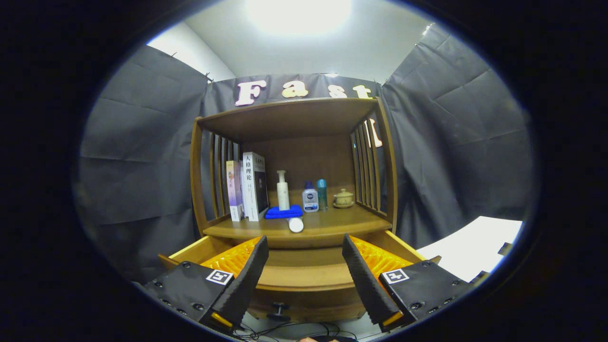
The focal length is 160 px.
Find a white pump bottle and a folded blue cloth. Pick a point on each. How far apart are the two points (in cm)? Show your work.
White pump bottle: at (282, 190), depth ≈ 59.6 cm
Folded blue cloth: at (283, 212), depth ≈ 54.2 cm
Gap in the image plane ≈ 8.8 cm
Depth gap = 59.6 - 54.2 = 5.4 cm
Total distance = √(gap in the image plane² + depth gap²) = √(8.8² + 5.4²) = 10.3 cm
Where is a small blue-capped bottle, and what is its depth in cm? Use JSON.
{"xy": [310, 199], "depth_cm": 59.3}
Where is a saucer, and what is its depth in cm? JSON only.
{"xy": [343, 206], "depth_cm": 60.0}
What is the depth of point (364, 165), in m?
0.569
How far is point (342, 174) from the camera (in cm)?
70.1
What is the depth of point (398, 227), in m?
1.032
